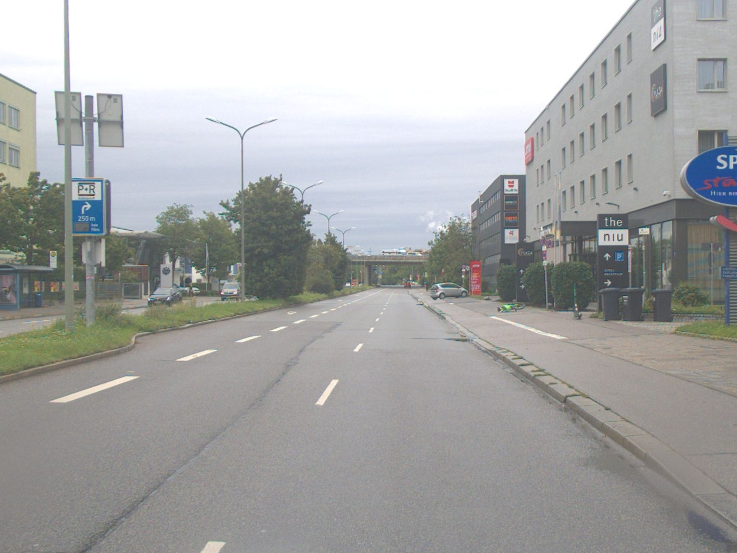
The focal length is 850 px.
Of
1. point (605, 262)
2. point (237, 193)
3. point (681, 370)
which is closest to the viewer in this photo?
point (681, 370)

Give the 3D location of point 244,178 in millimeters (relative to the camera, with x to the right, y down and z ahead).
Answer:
(-7088, -5362, 49021)

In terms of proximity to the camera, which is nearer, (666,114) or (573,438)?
(573,438)

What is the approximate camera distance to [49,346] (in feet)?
52.7

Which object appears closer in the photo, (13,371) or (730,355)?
(13,371)

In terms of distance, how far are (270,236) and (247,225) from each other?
1648 mm

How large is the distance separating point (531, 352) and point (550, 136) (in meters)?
56.8

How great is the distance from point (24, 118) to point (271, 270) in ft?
126

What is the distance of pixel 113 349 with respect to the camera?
1814 cm

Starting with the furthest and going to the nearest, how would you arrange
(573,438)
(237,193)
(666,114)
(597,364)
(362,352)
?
1. (237,193)
2. (666,114)
3. (362,352)
4. (597,364)
5. (573,438)

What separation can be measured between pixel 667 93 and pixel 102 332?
29.8 meters

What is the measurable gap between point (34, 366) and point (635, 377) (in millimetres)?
9596

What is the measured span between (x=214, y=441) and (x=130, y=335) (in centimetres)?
1501

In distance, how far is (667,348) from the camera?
16.8m

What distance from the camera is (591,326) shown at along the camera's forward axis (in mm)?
26162

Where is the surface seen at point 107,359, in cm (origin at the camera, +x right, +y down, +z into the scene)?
(-521, 157, 1724)

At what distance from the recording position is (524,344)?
20.9 meters

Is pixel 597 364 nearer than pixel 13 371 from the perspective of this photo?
No

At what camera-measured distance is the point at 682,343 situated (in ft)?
58.7

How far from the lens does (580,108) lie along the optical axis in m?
58.9

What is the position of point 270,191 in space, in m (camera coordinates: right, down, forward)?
(-6.54, -5.45, 57.60)

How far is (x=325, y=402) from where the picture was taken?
1124 centimetres

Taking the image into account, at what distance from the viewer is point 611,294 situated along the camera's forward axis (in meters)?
28.7
